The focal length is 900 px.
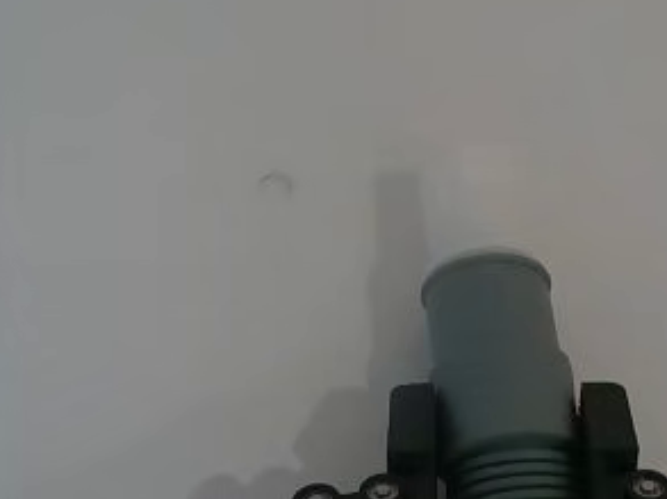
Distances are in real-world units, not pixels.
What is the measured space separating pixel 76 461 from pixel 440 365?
0.213 feet

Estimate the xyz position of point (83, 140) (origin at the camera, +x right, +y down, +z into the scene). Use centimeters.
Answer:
(-4.8, -2.1, 18.7)

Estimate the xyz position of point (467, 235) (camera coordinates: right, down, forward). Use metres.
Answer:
(0.028, -0.003, 0.184)

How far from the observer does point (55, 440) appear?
160mm

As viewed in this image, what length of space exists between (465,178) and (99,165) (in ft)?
0.24

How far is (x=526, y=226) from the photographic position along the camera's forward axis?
0.19 metres

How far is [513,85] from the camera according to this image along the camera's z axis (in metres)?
0.20

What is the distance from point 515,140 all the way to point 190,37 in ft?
0.24

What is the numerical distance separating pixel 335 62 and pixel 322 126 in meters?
0.02

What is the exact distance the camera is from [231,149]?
0.620ft

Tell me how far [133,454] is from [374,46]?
0.10 m

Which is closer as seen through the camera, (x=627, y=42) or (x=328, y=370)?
(x=328, y=370)

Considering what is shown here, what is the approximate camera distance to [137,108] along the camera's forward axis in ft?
0.63

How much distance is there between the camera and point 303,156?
0.623 feet

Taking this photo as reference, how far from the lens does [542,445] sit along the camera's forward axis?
14.8 centimetres

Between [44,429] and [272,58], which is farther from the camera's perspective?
[272,58]

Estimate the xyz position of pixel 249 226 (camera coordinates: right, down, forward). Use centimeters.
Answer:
(-1.6, -0.4, 18.2)

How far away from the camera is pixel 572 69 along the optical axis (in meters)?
0.21

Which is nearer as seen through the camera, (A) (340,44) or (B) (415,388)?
(B) (415,388)

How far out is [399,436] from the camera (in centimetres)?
15.1
